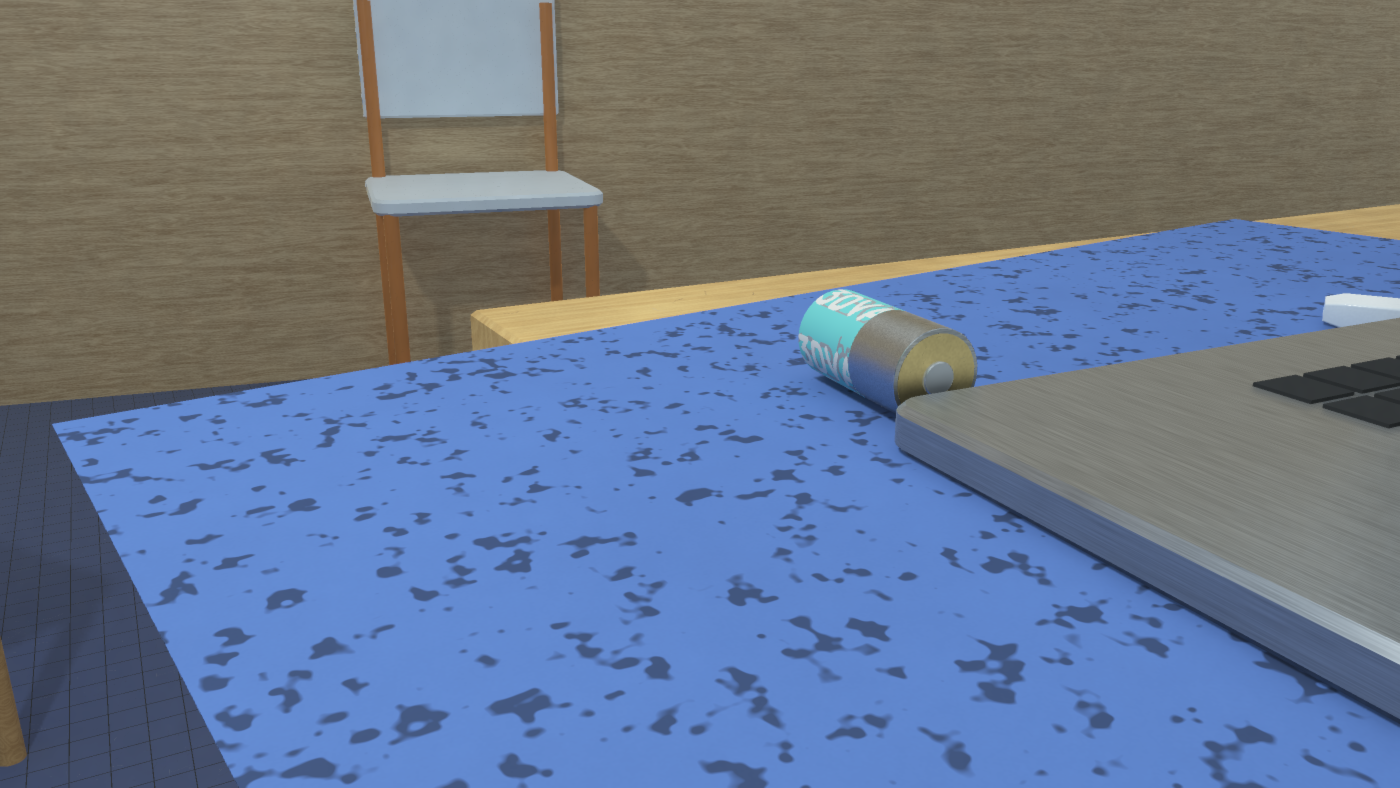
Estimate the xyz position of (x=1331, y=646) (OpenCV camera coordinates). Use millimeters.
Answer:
(95, 38, 163)

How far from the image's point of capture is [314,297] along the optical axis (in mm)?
2436

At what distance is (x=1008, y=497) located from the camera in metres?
0.225

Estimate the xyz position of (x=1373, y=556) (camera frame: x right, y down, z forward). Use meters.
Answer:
(0.113, 0.027, 0.182)

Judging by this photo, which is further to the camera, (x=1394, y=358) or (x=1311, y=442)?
(x=1394, y=358)

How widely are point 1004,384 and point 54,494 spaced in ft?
6.475

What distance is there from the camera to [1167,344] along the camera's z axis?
356 millimetres

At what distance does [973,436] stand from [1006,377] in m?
0.090

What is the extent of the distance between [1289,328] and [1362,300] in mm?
28

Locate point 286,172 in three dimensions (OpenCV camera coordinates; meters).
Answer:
(-0.898, -0.481, 2.341)

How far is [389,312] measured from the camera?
242.1 centimetres

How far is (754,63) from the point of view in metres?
2.603

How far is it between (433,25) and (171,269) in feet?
2.529

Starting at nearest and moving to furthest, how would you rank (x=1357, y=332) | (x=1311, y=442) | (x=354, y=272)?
1. (x=1311, y=442)
2. (x=1357, y=332)
3. (x=354, y=272)

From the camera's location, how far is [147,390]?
7.810ft

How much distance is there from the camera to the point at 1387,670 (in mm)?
155

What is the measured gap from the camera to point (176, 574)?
200 mm

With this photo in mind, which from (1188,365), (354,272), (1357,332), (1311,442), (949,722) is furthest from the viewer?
(354,272)

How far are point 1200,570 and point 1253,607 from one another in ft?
0.035

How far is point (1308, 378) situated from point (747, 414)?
0.144 meters

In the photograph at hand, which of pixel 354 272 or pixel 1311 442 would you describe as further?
pixel 354 272

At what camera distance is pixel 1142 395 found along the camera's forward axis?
0.870 feet

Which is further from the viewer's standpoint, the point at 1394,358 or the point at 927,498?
the point at 1394,358
